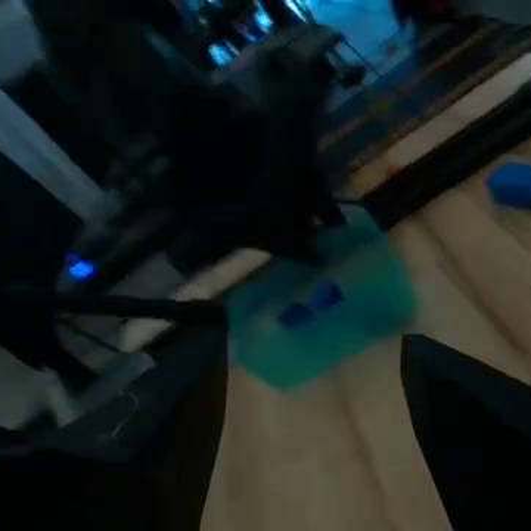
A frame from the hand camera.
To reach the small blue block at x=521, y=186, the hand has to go right.
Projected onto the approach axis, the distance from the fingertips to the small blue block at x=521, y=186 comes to 35.7 cm.
